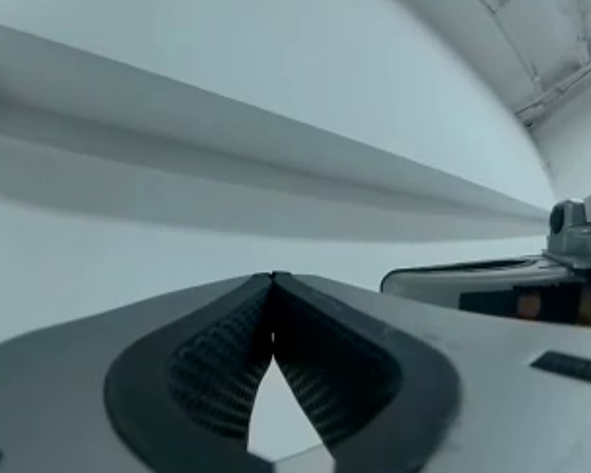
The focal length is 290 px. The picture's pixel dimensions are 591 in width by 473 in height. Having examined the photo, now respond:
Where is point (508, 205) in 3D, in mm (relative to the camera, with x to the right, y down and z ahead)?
(1093, -93, 1382)

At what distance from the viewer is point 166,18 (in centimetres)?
31.0

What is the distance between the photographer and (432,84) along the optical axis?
1.01m

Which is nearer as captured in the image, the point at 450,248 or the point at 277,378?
the point at 277,378

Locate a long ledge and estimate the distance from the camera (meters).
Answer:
[222,127], 0.424 meters

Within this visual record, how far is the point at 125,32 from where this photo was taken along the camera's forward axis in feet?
0.88

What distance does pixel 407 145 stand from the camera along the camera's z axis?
655 mm

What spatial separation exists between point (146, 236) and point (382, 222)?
578 millimetres

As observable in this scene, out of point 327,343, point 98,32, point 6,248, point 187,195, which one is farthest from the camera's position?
point 187,195

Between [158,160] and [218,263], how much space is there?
7.56 inches

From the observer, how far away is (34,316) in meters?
0.29

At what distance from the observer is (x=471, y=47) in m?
2.12

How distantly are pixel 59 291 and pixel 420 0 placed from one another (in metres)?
2.50

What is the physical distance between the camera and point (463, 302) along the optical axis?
0.481 feet

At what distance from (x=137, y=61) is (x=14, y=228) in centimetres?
26.9

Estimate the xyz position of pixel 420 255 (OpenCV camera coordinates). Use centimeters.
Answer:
(36.0, 6.8, 85.9)

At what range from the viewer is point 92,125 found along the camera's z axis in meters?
0.37

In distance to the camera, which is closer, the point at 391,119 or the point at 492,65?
the point at 391,119
